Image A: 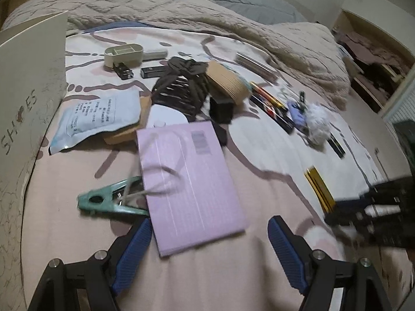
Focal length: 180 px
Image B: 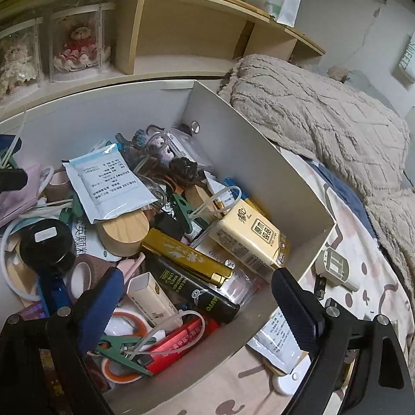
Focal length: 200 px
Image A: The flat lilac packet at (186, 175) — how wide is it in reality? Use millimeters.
63 mm
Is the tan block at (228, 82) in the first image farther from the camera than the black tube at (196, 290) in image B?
yes
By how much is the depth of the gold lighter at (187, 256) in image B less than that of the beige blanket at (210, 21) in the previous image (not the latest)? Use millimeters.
190 mm
